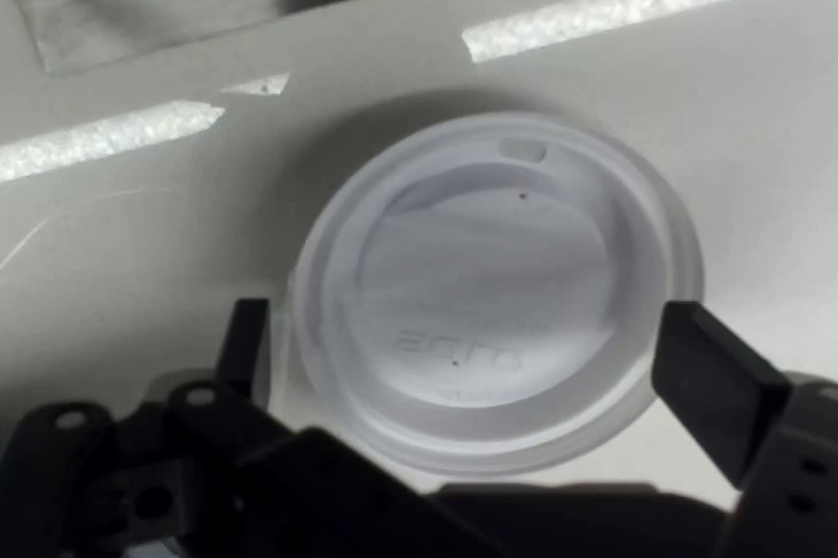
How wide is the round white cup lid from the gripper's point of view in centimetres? The round white cup lid: about 8.0 centimeters.
